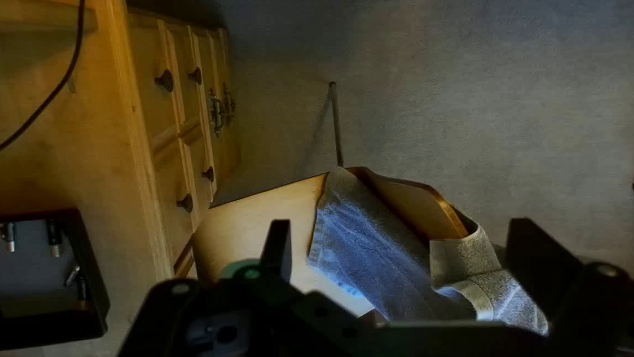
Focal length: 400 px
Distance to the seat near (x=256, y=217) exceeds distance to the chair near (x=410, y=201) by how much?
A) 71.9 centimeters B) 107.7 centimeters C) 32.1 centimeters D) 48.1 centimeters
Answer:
C) 32.1 centimeters
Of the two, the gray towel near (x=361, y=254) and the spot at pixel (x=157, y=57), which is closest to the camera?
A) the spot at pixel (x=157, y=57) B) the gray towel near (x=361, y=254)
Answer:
A) the spot at pixel (x=157, y=57)
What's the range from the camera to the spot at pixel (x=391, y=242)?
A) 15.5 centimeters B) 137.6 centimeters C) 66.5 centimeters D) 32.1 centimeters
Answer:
C) 66.5 centimeters
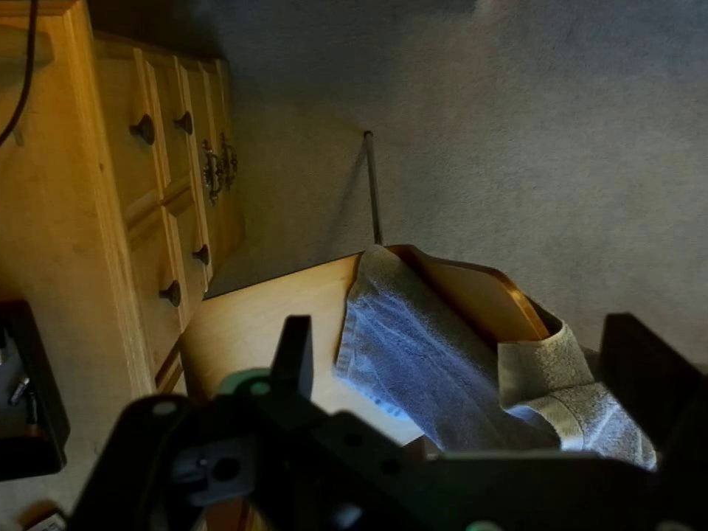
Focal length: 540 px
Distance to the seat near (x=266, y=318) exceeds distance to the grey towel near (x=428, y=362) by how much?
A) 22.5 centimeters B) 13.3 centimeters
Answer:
B) 13.3 centimeters
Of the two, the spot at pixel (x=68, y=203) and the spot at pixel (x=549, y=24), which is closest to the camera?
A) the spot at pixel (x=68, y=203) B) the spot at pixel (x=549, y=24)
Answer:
A) the spot at pixel (x=68, y=203)
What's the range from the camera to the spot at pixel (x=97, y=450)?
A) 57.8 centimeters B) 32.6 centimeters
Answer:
A) 57.8 centimeters
